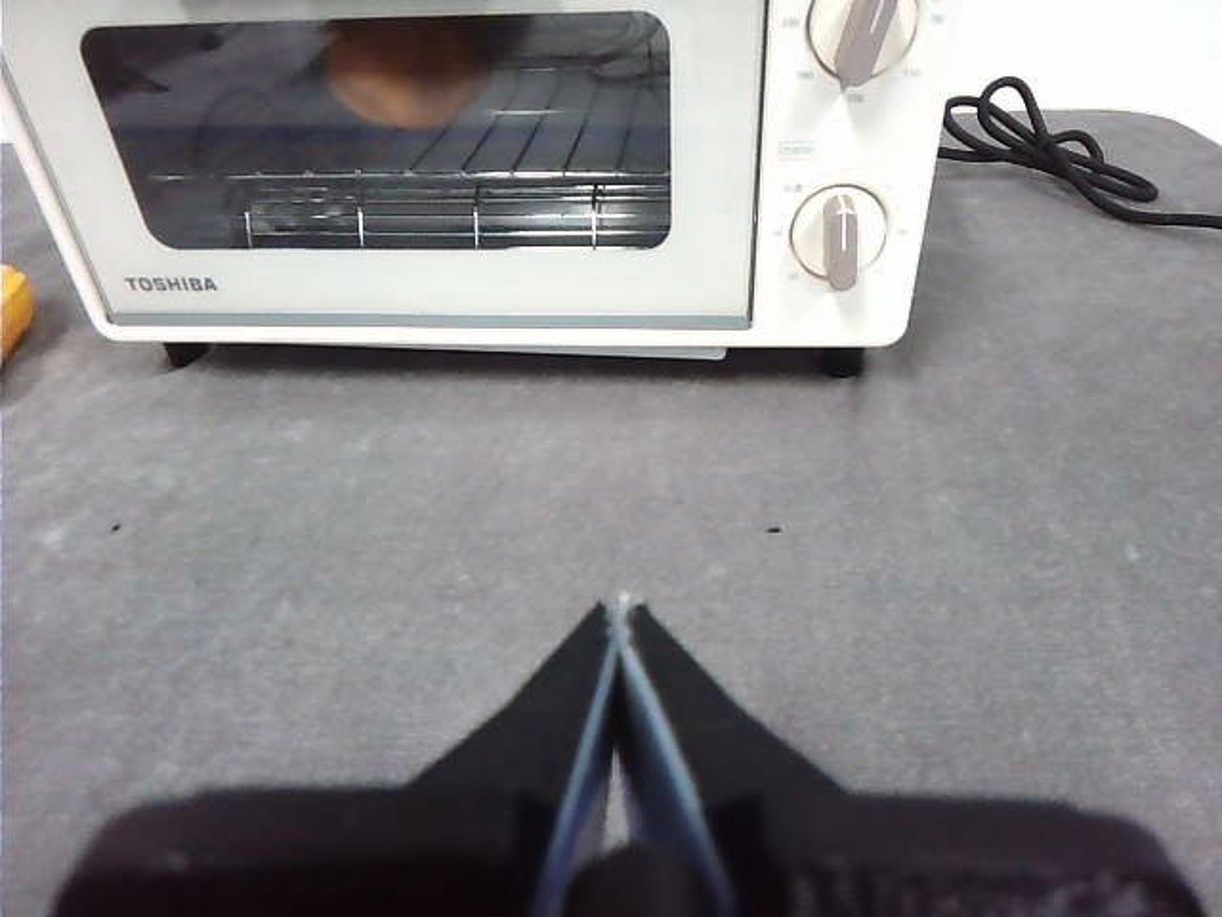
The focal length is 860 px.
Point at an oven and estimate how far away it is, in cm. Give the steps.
Position in the image: (736, 172)
Edge pixels: (33, 188), (930, 188)
Apparent size = 930 − 33 = 897 px
Physical size ≈ 35.9 cm
Depth = focal length × physical size / apparent size = 860 × 35.9 / 897 = 34.4 cm
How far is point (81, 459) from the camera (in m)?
0.361
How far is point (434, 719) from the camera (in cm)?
25.2
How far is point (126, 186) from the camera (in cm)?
35.3
